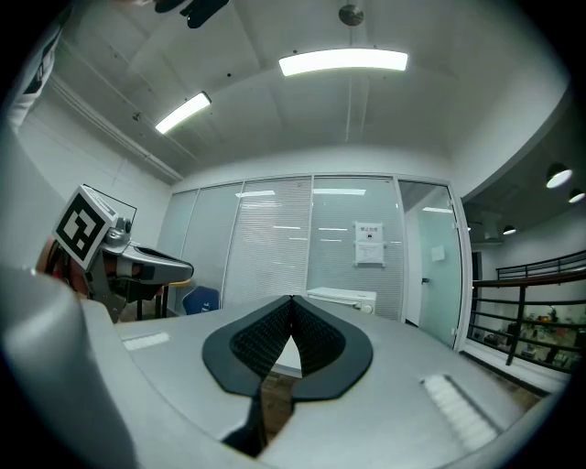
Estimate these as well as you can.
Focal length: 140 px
(1) Would the oven at [342, 299] be farther from the viewpoint than the surface at [187, 123]?
Solution: no
(2) Find the depth of the surface at [282, 215].
Solution: about 1.72 metres
(3) Estimate how far from the lens the surface at [303, 284] is.
Solution: about 1.44 metres
(4) Estimate the camera's range to the surface at [273, 237].
Solution: about 1.67 metres
(5) In three-dimensional space, how far apart are the surface at [303, 284] and the surface at [414, 175]?
Solution: about 2.00 metres
(6) closest to cam between the surface at [205, 153] and the surface at [233, 290]?
Solution: the surface at [233, 290]
(7) What's the distance to the surface at [414, 175] from the camera position?
Solution: about 1.41 metres
(8) How far apart, point to point, are the surface at [273, 237] and the oven at [342, 299]?
Solution: about 1.15 metres
